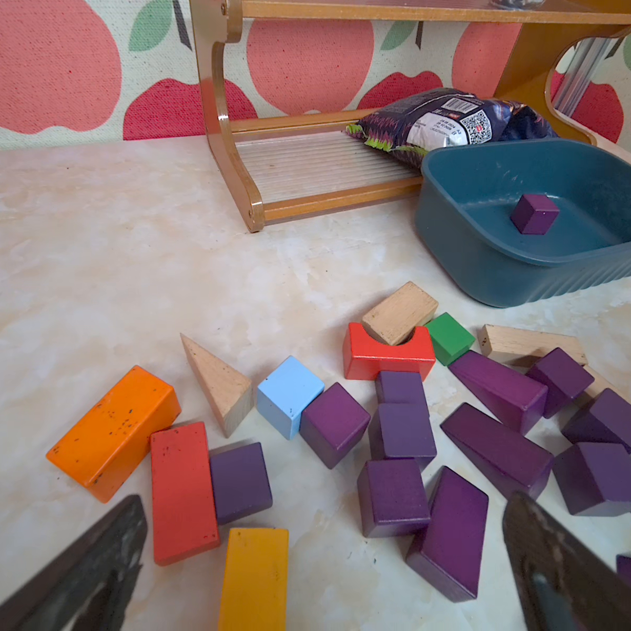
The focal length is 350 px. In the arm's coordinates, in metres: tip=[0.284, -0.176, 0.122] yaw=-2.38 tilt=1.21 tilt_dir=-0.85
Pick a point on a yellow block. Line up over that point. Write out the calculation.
Yellow block: at (254, 590)
Going straight down, the gripper lands at: (297, 576)
Error right in the image ≈ -0.020 m
Error up in the image ≈ -0.008 m
Image right, in the arm's axes = (cos(yaw), sin(yaw)) = (cos(-2.38), sin(-2.38)) = (-0.724, -0.690)
Image up, in the arm's axes = (-sin(yaw), cos(yaw)) = (0.690, -0.724)
Move = error right · image right + error up · image up = -0.020 · (-0.724, -0.690) + (-0.008) · (0.690, -0.724) = (0.009, 0.020) m
New position = tip + move = (0.284, -0.176) + (0.009, 0.020) = (0.293, -0.156) m
Distance to move = √(0.009² + 0.020²) = 0.022 m
Lined up already (within 0.02 m)? 0.022 ≥ 0.02, so no
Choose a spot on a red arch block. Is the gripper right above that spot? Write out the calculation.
Red arch block: at (370, 356)
Going straight down, the gripper lands at: (297, 576)
Error right in the image ≈ 0.042 m
Error up in the image ≈ 0.109 m
Image right, in the arm's axes = (cos(yaw), sin(yaw)) = (cos(-2.38), sin(-2.38)) = (-0.724, -0.690)
Image up, in the arm's axes = (-sin(yaw), cos(yaw)) = (0.690, -0.724)
Move = error right · image right + error up · image up = 0.042 · (-0.724, -0.690) + 0.109 · (0.690, -0.724) = (0.045, -0.108) m
New position = tip + move = (0.284, -0.176) + (0.045, -0.108) = (0.329, -0.284) m
Distance to move = √(0.045² + (-0.108)²) = 0.117 m
Lined up (within 0.02 m)? 0.117 ≥ 0.02, so no
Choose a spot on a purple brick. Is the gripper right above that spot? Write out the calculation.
Purple brick: at (447, 546)
Going straight down, the gripper lands at: (297, 576)
Error right in the image ≈ 0.073 m
Error up in the image ≈ 0.010 m
Image right, in the arm's axes = (cos(yaw), sin(yaw)) = (cos(-2.38), sin(-2.38)) = (-0.724, -0.690)
Image up, in the arm's axes = (-sin(yaw), cos(yaw)) = (0.690, -0.724)
Move = error right · image right + error up · image up = 0.073 · (-0.724, -0.690) + 0.010 · (0.690, -0.724) = (-0.046, -0.058) m
New position = tip + move = (0.284, -0.176) + (-0.046, -0.058) = (0.238, -0.234) m
Distance to move = √((-0.046)² + (-0.058)²) = 0.074 m
Lined up (within 0.02 m)? 0.074 ≥ 0.02, so no
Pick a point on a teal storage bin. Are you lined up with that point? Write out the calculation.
Teal storage bin: at (622, 217)
Going straight down, the gripper lands at: (297, 576)
Error right in the image ≈ 0.319 m
Error up in the image ≈ 0.281 m
Image right, in the arm's axes = (cos(yaw), sin(yaw)) = (cos(-2.38), sin(-2.38)) = (-0.724, -0.690)
Image up, in the arm's axes = (-sin(yaw), cos(yaw)) = (0.690, -0.724)
Move = error right · image right + error up · image up = 0.319 · (-0.724, -0.690) + 0.281 · (0.690, -0.724) = (-0.037, -0.424) m
New position = tip + move = (0.284, -0.176) + (-0.037, -0.424) = (0.247, -0.600) m
Distance to move = √((-0.037)² + (-0.424)²) = 0.426 m
Lined up (within 0.02 m)? 0.426 ≥ 0.02, so no
